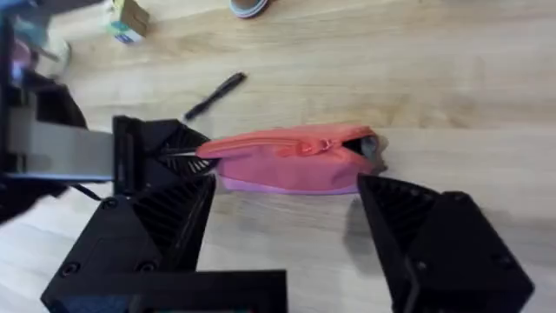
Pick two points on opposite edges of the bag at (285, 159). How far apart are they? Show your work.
Real size: about 20.2 cm
Edge pixels: (221, 159), (381, 159)
Apparent size = 381 - 221 = 160 px
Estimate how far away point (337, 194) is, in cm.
39.4
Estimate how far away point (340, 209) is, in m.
0.397
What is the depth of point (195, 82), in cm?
57.1
